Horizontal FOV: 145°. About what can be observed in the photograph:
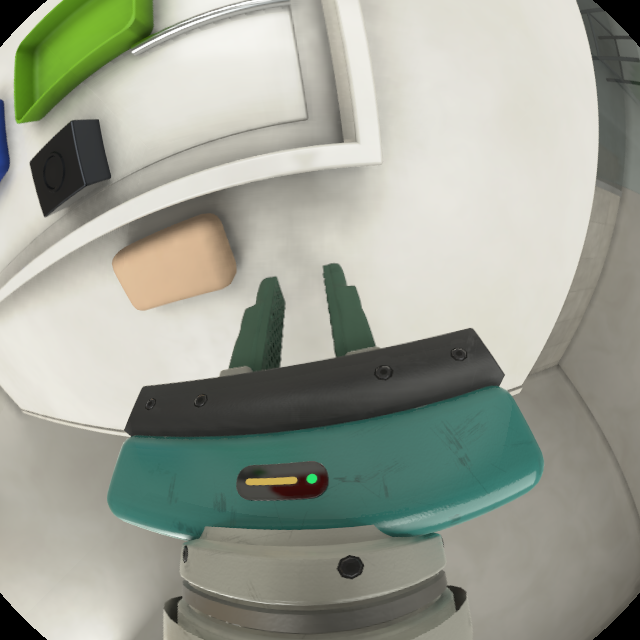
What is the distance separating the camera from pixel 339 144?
0.09 meters

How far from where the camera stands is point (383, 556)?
0.03 m

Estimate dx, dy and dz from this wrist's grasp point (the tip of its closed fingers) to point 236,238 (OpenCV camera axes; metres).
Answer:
(-0.046, -0.033, 0.007)

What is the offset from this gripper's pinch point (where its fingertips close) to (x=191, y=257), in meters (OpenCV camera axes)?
(-0.066, -0.016, -0.017)

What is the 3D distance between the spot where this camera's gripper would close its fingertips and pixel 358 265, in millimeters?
48

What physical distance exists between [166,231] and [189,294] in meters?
0.04

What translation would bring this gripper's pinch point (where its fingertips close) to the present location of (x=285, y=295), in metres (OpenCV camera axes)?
(-0.016, 0.003, 0.036)

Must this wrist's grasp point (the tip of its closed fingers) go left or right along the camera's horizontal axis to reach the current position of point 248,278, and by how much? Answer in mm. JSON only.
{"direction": "left", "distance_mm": 42}

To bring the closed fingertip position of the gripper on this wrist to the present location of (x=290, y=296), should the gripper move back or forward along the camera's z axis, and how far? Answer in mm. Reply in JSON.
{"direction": "forward", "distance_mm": 37}

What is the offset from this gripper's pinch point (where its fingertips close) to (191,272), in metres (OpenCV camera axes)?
(-0.069, -0.008, -0.011)

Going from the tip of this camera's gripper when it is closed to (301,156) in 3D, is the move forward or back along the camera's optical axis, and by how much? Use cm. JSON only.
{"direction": "back", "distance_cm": 5.6}

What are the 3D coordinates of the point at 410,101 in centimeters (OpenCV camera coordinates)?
(5.5, -13.3, 10.6)

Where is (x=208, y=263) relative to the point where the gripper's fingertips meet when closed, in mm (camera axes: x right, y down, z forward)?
(-56, -12, -13)

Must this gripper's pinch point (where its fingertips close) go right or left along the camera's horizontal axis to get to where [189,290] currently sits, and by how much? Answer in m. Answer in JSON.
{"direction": "left", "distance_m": 0.074}

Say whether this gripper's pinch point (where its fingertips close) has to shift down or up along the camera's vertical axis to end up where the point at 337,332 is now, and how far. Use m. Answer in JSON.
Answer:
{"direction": "down", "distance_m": 0.026}

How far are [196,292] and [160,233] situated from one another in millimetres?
46

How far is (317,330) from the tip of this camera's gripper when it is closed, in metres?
0.07

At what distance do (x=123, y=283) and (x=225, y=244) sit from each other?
8.2 cm

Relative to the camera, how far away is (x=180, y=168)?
0.406ft

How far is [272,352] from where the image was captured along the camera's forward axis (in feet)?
0.35
